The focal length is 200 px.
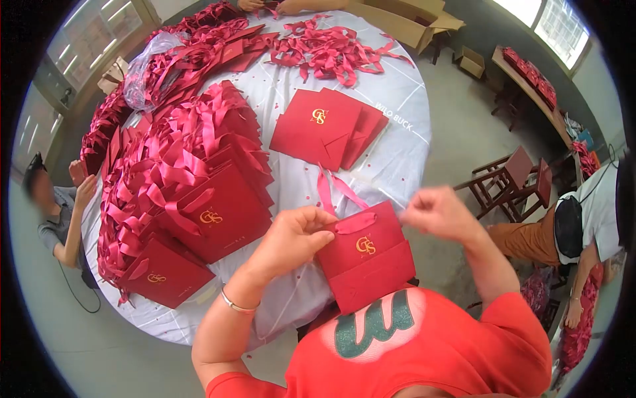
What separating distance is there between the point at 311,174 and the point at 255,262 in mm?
182

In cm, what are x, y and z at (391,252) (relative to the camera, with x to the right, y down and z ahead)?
(10.6, 7.9, 29.6)

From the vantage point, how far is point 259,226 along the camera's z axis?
31.1cm

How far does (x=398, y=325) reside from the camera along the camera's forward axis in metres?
0.221

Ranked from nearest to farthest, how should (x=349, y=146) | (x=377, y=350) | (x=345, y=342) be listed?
1. (x=377, y=350)
2. (x=345, y=342)
3. (x=349, y=146)

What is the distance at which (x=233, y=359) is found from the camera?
0.223 metres

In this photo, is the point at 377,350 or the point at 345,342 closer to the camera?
the point at 377,350

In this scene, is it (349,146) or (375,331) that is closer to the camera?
(375,331)

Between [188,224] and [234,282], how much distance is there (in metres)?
0.096

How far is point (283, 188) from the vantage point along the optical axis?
1.109ft

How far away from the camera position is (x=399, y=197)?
0.324 metres

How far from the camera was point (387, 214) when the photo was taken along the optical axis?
30.3cm

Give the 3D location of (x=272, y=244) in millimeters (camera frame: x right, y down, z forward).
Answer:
(-59, 50, 230)

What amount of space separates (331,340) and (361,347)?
0.043 meters

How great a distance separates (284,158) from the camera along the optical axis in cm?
35.6

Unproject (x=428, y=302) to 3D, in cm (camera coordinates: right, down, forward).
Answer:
(14.6, 14.0, 22.8)

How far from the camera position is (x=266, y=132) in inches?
14.98

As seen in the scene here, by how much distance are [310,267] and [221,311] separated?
146 mm

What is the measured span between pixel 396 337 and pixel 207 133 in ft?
1.191

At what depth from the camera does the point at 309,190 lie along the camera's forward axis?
33.8 cm

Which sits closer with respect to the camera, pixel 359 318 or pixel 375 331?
pixel 375 331

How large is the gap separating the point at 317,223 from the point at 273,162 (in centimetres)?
14.8

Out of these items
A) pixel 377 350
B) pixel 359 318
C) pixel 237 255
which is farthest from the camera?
pixel 237 255
